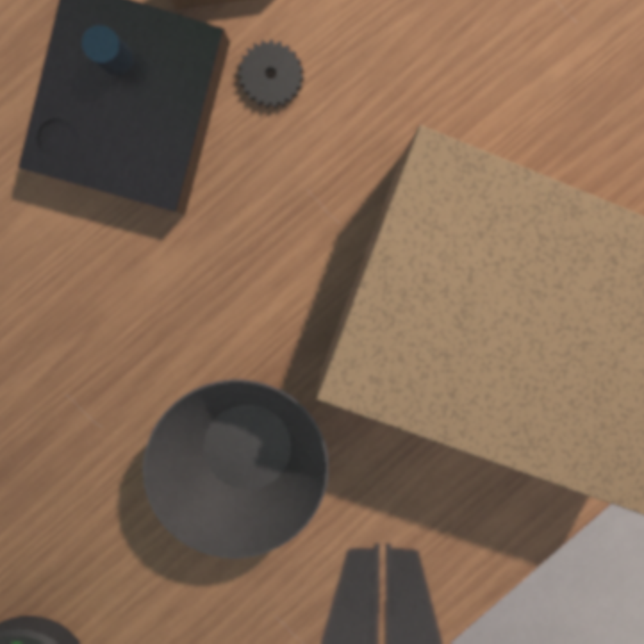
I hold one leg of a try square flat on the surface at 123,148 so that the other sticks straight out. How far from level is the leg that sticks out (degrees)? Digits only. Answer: 90
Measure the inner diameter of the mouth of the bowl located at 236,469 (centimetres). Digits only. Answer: 12.1
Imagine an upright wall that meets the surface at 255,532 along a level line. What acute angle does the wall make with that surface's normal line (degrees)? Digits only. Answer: 61
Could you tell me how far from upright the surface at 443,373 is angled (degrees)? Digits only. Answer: 90
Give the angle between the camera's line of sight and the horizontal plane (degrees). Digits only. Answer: 84
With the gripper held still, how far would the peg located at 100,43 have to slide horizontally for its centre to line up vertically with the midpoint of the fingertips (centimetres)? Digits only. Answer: 24.3
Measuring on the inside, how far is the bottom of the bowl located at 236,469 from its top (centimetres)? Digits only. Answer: 4.8
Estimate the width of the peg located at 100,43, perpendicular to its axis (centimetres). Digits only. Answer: 2.3
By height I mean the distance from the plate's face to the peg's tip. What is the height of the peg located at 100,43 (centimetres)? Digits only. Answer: 2.7
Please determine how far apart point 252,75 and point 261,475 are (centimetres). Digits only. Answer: 29.7
